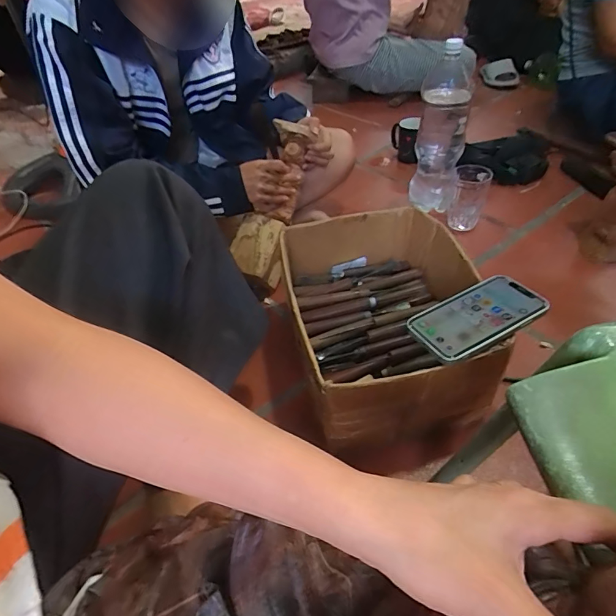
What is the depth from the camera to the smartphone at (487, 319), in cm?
46.3
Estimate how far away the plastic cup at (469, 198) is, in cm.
85.1
